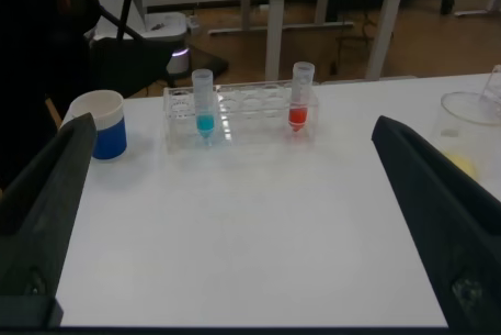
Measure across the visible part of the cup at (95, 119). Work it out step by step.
True size ~ 10.2 cm
Endpoints: (93, 91), (98, 158)
Size in pixels = sqrt((98 - 93)**2 + (158 - 91)**2) = 67 px
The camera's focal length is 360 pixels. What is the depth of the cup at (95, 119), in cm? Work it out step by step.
Depth = focal length * true size / size in pixels = 360 * 10.2 / 67 = 54.8 cm
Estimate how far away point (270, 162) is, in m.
0.536
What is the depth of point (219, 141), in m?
0.576
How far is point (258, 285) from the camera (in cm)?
38.1
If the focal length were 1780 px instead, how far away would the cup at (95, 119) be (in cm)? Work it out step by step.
Depth = focal length * true size / size in pixels = 1780 * 10.2 / 67 = 271.0 cm
